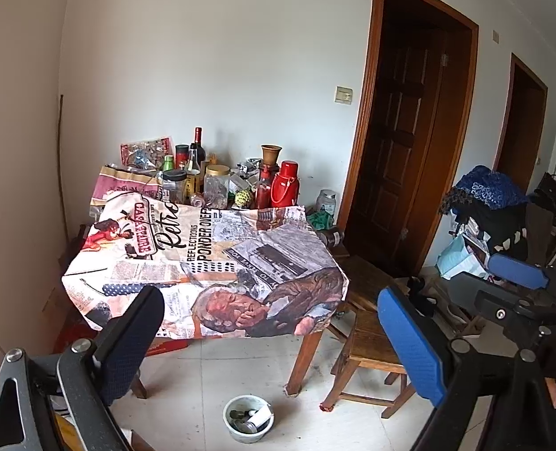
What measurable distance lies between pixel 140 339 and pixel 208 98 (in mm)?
1198

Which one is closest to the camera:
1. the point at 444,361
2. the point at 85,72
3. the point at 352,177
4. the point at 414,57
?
the point at 444,361

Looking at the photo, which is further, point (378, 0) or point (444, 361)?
point (378, 0)

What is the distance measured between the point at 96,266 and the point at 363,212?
7.361 ft

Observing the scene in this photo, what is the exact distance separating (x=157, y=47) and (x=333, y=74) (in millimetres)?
826

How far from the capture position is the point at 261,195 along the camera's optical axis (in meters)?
1.054

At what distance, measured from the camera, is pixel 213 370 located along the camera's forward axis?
111.7cm

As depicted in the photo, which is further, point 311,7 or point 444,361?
point 311,7

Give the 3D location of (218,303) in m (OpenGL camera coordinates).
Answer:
(-0.146, -0.195, -0.650)

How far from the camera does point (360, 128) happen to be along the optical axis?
129.8 centimetres

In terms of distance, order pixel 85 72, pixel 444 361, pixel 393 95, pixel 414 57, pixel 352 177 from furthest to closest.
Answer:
1. pixel 393 95
2. pixel 414 57
3. pixel 352 177
4. pixel 85 72
5. pixel 444 361

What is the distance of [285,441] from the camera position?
2.780 ft

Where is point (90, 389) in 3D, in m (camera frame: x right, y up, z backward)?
(-0.054, -0.049, -0.055)

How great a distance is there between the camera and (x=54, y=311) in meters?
0.953

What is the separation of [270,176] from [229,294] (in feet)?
1.783

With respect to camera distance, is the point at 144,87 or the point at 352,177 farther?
the point at 352,177

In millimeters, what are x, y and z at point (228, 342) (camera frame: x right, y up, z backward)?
(-247, -595, -1284)

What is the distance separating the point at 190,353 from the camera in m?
1.172

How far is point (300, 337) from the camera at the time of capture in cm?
138.2

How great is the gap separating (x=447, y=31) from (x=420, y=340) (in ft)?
7.116

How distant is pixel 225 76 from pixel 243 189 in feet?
1.699

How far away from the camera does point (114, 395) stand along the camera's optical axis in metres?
0.068

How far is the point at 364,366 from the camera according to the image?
809mm
